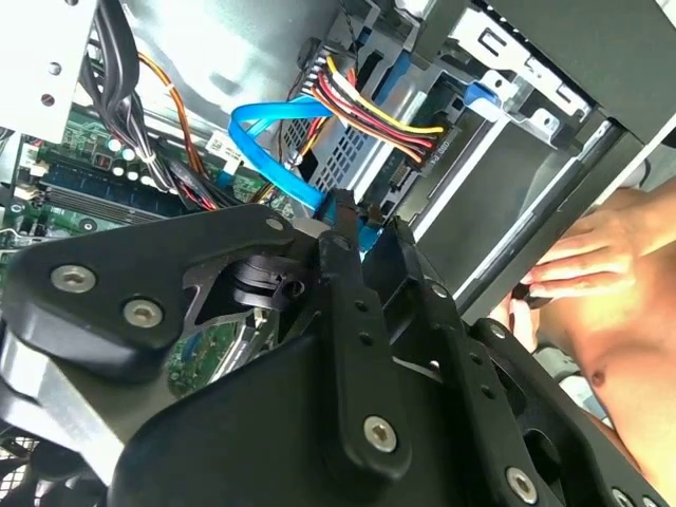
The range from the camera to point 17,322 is 62 mm.
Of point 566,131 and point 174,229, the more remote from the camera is point 566,131.
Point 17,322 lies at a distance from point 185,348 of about 361 mm.
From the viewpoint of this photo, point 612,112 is 175 mm away.
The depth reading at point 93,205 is 285 mm.
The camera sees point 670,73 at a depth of 172 mm.
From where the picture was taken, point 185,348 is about 401 mm away.
